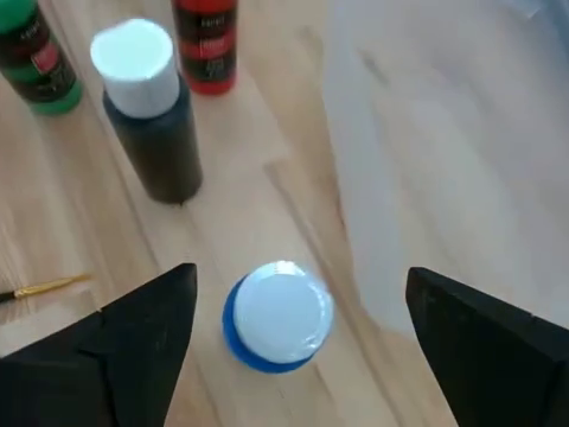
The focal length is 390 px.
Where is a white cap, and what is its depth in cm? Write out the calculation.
Position in the image: (132, 46)
Endpoints: (105, 84), (173, 53)
Span in pixels = √((173 − 105)² + (84 − 53)²) = 75 px
Actual span ≈ 2.4 cm
Distance from the camera = focal length × actual span / span in pixels = 390 × 2.4 / 75 = 12.5 cm
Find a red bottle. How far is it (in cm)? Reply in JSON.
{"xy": [200, 43], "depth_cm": 20.0}
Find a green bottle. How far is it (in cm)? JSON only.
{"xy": [5, 24], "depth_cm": 16.9}
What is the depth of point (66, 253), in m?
0.20
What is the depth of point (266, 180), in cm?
22.4
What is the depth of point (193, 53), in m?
0.21
